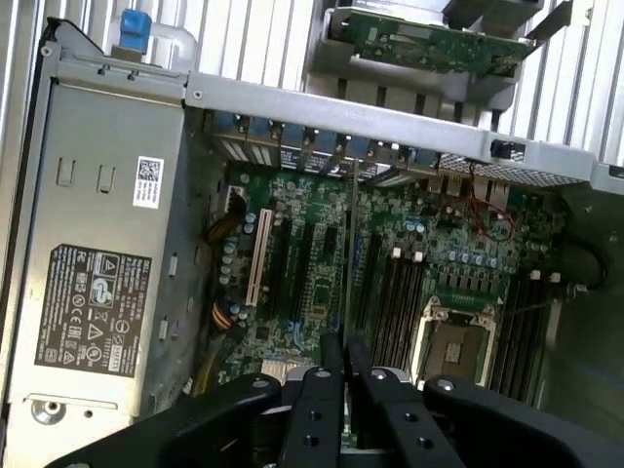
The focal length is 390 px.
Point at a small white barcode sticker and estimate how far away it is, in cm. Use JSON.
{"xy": [151, 182], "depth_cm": 19.7}
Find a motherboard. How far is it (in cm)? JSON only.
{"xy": [292, 200], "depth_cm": 35.3}
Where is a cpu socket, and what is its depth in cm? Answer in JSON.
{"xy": [458, 349], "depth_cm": 37.0}
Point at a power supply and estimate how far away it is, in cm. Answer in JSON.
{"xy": [97, 136], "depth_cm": 19.3}
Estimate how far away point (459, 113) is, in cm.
38.5
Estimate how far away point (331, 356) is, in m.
0.130
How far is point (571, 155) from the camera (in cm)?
21.2
